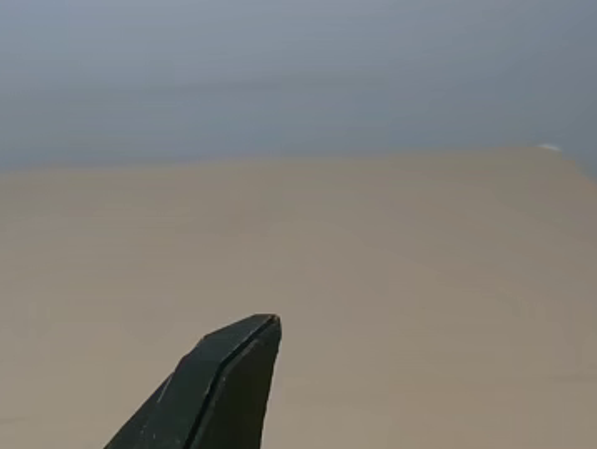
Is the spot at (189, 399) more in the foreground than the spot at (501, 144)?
yes

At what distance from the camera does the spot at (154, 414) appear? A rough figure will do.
around 0.1 m

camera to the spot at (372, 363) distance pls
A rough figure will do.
around 0.5 m

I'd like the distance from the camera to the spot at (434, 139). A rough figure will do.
around 1.4 m

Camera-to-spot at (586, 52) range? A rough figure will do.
around 1.3 m

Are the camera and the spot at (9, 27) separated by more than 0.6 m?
yes

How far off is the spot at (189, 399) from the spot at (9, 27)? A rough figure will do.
around 1.4 m

